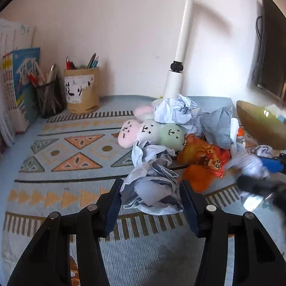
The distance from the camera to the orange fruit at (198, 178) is 15.6 cm.
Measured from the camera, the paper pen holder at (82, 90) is 28.7 cm away.
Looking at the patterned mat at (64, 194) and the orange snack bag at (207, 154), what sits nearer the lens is the patterned mat.
